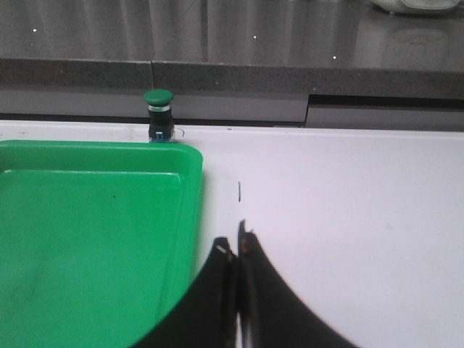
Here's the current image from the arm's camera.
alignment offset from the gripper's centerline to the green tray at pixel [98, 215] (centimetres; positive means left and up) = [+13.5, -10.1]
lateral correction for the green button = left
